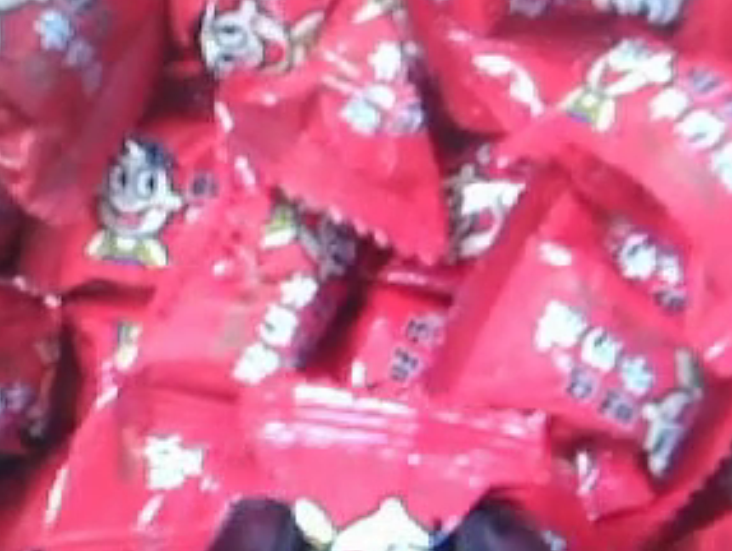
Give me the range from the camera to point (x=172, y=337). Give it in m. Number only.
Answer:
0.146
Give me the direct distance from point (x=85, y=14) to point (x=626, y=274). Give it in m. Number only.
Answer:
0.069
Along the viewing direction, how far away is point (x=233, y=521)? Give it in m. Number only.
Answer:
0.109
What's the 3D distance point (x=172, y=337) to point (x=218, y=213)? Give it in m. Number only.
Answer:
0.016
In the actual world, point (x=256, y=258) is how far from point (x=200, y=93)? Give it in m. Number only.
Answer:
0.025
